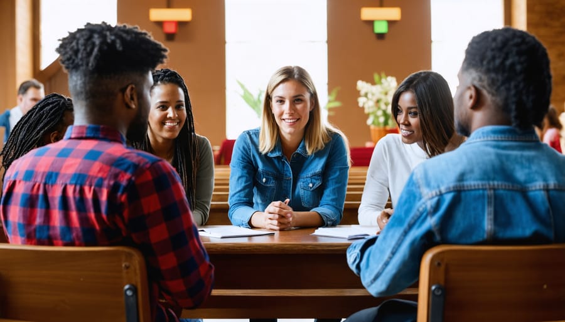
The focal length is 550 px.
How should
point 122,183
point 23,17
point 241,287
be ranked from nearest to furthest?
1. point 122,183
2. point 241,287
3. point 23,17

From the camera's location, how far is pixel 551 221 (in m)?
1.02

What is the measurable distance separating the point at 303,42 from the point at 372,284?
671 centimetres

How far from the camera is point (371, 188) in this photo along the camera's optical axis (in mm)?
2242

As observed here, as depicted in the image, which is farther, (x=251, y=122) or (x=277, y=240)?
(x=251, y=122)

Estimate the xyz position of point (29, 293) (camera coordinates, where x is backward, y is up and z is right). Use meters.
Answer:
(-1.00, -0.24, -0.46)

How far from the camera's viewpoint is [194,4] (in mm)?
7477

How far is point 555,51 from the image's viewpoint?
7055 mm

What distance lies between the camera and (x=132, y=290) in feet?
3.16

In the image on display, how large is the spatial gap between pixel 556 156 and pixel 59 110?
1.42m

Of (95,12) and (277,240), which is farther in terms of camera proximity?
(95,12)

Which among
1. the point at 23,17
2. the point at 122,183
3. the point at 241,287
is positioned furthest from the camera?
the point at 23,17

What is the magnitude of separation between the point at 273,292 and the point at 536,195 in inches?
39.4

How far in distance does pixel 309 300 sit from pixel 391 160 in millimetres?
756

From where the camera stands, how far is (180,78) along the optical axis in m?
2.22

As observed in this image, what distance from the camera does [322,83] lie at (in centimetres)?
754

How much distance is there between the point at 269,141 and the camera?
227 centimetres

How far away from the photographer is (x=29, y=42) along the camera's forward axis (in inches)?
301

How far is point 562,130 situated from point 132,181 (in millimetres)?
5208

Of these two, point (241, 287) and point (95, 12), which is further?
point (95, 12)

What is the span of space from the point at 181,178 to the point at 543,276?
4.84 ft

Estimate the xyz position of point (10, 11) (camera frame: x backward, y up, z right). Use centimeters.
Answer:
(-717, 195, -355)

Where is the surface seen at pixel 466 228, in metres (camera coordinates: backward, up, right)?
(-1.00, -0.12, 0.33)
